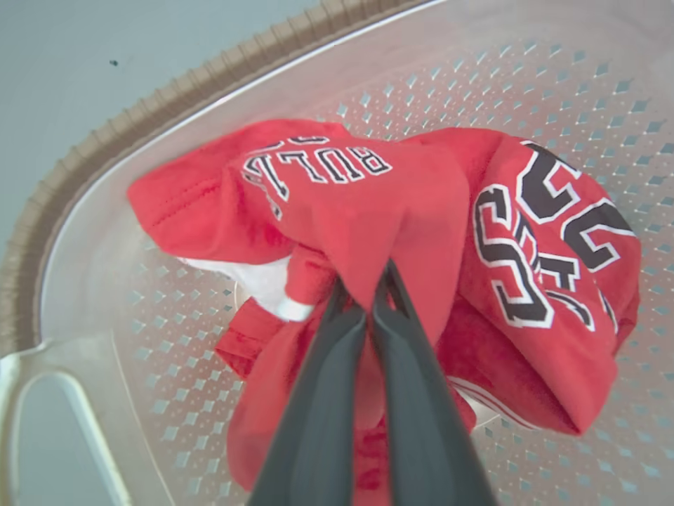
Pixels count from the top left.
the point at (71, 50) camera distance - 31.0 cm
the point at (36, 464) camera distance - 11.5 cm
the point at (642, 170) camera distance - 15.6 cm
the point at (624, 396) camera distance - 17.4 cm
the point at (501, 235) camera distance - 13.0 cm
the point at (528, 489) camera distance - 16.4 cm
